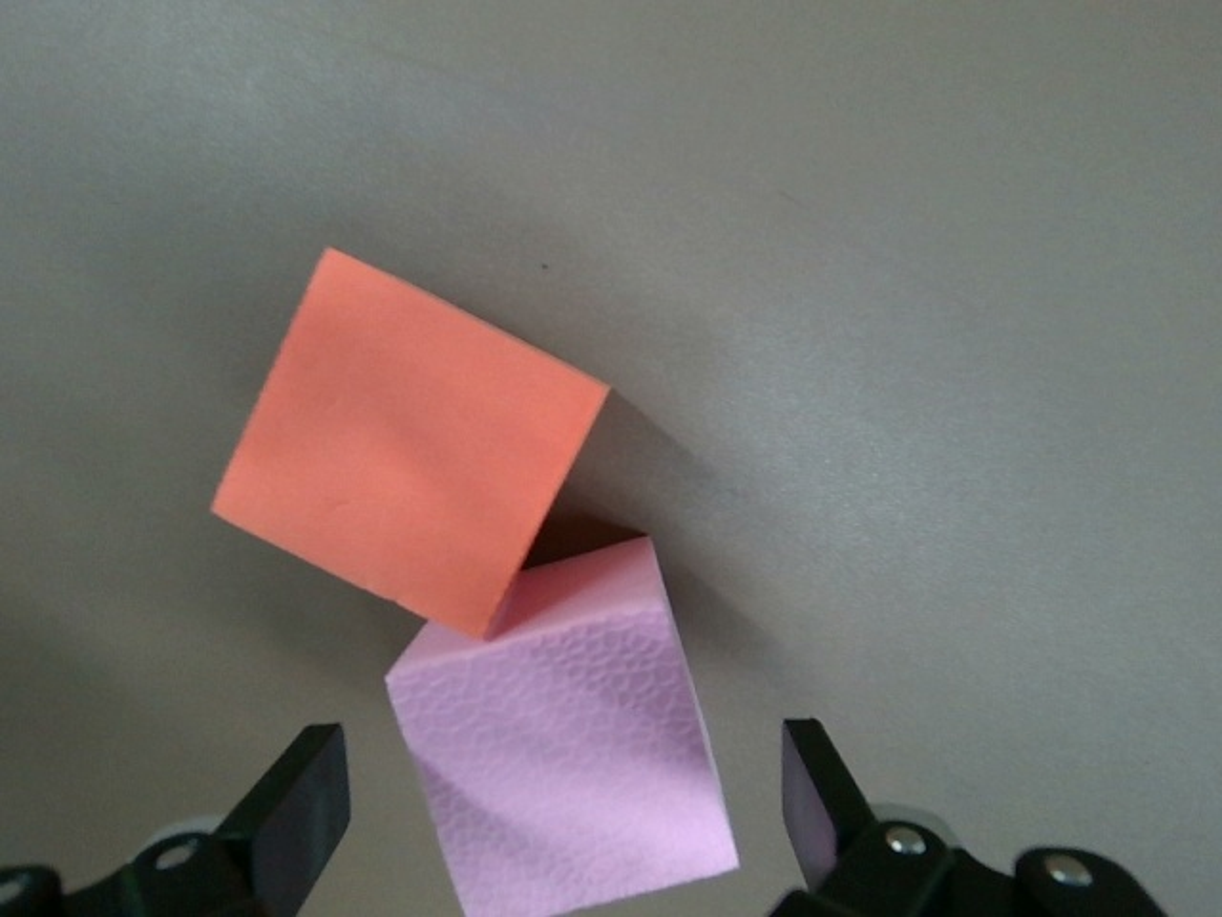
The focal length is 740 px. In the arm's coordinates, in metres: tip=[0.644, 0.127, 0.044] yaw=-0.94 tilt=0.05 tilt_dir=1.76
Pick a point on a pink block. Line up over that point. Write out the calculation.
Pink block: at (558, 740)
Where the gripper would land: (567, 730)
Offset right in the picture ≈ 0.000 m
Offset up in the picture ≈ 0.006 m
Picture right, in the arm's axes = (cos(yaw), sin(yaw)) = (cos(-0.94), sin(-0.94)) = (0.590, -0.808)
Picture up, in the arm's axes = (-sin(yaw), cos(yaw)) = (0.808, 0.590)
Move = offset right × picture right + offset up × picture up = 0.000 × (0.590, -0.808) + 0.006 × (0.808, 0.590) = (0.005, 0.004) m
Goal = tip + move = (0.644, 0.127) + (0.005, 0.004) = (0.649, 0.131) m
Length of the move = √(0.005² + 0.004²) = 0.006 m
Lined up already (within 0.02 m)? 0.006 < 0.02, so yes
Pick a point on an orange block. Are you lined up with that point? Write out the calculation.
Orange block: at (413, 438)
Where the gripper would land: (567, 730)
Offset right in the picture ≈ -0.028 m
Offset up in the picture ≈ 0.066 m
Picture right, in the arm's axes = (cos(yaw), sin(yaw)) = (cos(-0.94), sin(-0.94)) = (0.590, -0.808)
Picture up, in the arm's axes = (-sin(yaw), cos(yaw)) = (0.808, 0.590)
Move = offset right × picture right + offset up × picture up = -0.028 × (0.590, -0.808) + 0.066 × (0.808, 0.590) = (0.037, 0.062) m
Goal = tip + move = (0.644, 0.127) + (0.037, 0.062) = (0.681, 0.189) m
Length of the move = √(0.037² + 0.062²) = 0.072 m
Lined up (within 0.02 m)? 0.072 ≥ 0.02, so no
